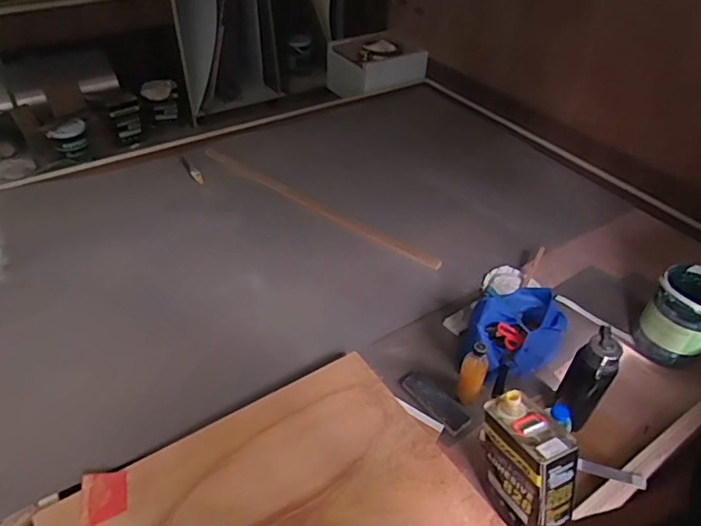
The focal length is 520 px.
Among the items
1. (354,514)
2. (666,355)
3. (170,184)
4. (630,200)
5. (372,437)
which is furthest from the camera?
(170,184)

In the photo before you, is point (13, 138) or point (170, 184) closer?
point (170, 184)

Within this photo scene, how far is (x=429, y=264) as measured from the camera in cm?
158.4

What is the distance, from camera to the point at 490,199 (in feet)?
5.685

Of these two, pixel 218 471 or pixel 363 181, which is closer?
pixel 218 471

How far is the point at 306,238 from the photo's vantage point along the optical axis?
1.798 meters

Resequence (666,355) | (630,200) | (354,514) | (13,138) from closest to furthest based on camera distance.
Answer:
(354,514) → (666,355) → (630,200) → (13,138)

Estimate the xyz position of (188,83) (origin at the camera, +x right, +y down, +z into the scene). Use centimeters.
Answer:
(-82.1, -90.7, 264.4)

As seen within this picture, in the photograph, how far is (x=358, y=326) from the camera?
6.154ft

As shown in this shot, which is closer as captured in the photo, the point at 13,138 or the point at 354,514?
the point at 354,514

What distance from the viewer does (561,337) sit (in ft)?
4.094

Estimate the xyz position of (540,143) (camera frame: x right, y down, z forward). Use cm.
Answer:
(69.4, -43.6, 190.5)

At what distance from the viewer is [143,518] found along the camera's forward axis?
0.937 meters

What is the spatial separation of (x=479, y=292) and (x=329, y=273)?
1.863 feet

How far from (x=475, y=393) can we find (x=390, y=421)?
0.237 metres

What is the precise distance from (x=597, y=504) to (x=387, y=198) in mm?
1171

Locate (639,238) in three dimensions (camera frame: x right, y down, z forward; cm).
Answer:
(85.8, -7.2, 154.8)

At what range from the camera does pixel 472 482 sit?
1044mm

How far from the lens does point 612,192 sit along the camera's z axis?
171.6cm

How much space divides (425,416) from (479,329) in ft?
0.775

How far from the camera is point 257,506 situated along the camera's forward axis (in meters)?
1.026

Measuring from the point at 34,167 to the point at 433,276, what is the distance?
192.2cm

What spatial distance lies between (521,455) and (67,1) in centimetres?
233.6
